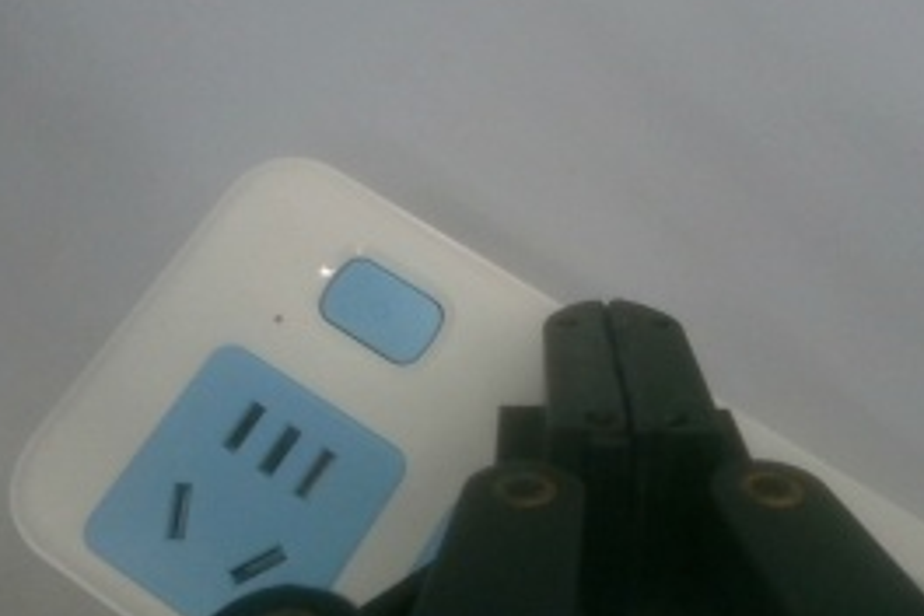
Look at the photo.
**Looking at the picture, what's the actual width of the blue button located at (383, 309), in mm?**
11

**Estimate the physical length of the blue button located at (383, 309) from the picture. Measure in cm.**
1.8

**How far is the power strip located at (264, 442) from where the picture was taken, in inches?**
4.3

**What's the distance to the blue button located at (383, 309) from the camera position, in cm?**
11.5

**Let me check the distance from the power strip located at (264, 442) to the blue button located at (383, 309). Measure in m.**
0.026

